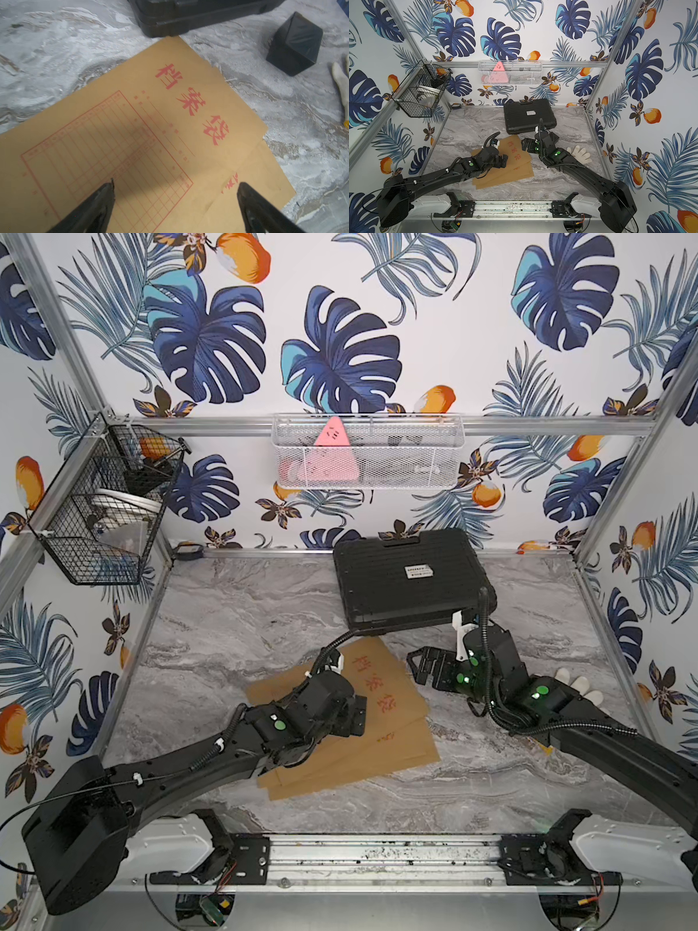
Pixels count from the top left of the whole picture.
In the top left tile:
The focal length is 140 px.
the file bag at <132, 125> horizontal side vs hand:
left
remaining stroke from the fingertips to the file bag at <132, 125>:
108mm
